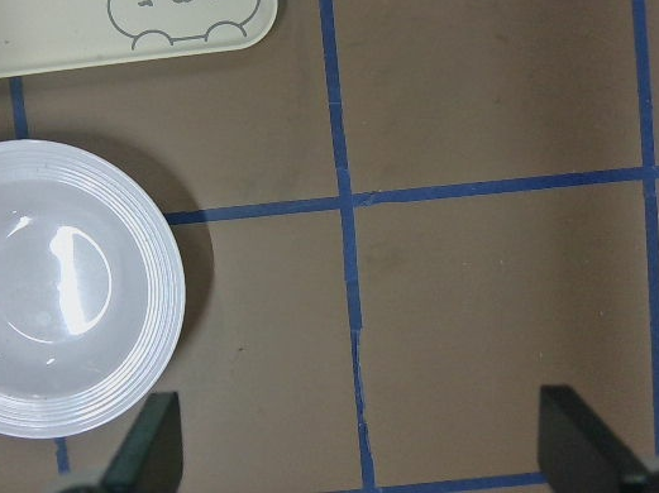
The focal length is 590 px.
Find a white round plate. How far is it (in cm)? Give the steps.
Pixel: (38, 287)
Edges: (45, 142), (45, 438)
Size in pixels = 438 − 142 = 296 px
True size ≈ 22.7 cm
Distance = focal length × true size ÷ size in pixels = 590 × 22.7 ÷ 296 = 45.2 cm
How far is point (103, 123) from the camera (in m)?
0.458
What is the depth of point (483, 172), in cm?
46.2
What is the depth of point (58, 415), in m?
0.452
